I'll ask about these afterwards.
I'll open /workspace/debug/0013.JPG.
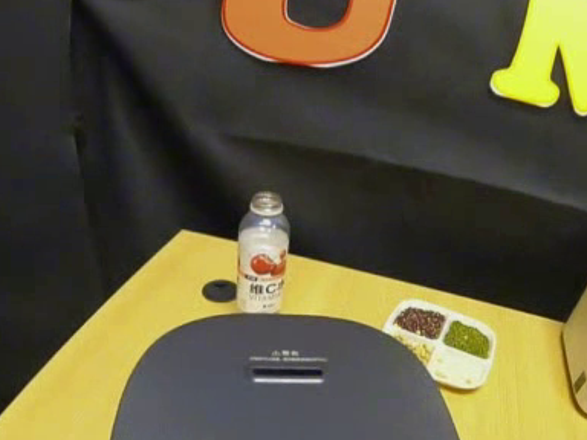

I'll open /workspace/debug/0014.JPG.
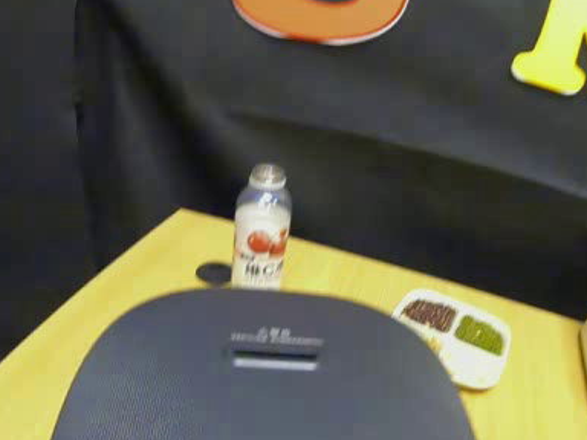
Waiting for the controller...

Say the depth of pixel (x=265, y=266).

Approx. 49.7 centimeters.

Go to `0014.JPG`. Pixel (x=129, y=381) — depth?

Approx. 21.8 centimeters.

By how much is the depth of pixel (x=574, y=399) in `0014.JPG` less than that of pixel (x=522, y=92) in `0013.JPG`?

22.9 centimeters.

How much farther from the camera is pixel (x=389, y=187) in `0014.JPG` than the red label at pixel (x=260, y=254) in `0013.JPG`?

20.7 centimeters.

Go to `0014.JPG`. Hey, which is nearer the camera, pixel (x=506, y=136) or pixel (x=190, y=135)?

Pixel (x=506, y=136).

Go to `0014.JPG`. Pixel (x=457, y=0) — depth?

Approx. 60.8 centimeters.

